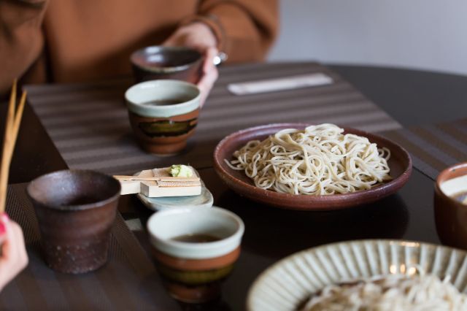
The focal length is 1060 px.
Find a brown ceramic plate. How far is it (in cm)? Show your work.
Position in the image: (307, 201)
Edges: (214, 166), (408, 179)
Size in pixels = √((408 - 214)² + (179 - 166)²) = 194 px
True size ≈ 21.0 cm
Depth = focal length · true size / size in pixels = 1060 · 21.0 / 194 = 114.7 cm
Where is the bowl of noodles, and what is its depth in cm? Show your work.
Position in the image: (311, 166)
Edges: (214, 161), (411, 170)
Size in pixels = √((411 - 214)² + (170 - 161)²) = 197 px
True size ≈ 22.1 cm
Depth = focal length · true size / size in pixels = 1060 · 22.1 / 197 = 118.9 cm
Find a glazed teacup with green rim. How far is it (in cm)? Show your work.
Position in the image: (195, 250)
Edges: (187, 301), (202, 207)
Size in pixels = √((202 - 187)² + (301 - 207)²) = 95 px
True size ≈ 8.9 cm
Depth = focal length · true size / size in pixels = 1060 · 8.9 / 95 = 99.3 cm
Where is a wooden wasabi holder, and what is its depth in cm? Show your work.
Position in the image: (159, 184)
Edges: (114, 177), (201, 185)
Size in pixels = √((201 - 114)² + (185 - 177)²) = 87 px
True size ≈ 9.5 cm
Depth = focal length · true size / size in pixels = 1060 · 9.5 / 87 = 115.7 cm
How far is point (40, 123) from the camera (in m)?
1.425
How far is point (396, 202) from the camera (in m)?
1.179
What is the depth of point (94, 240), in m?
1.032
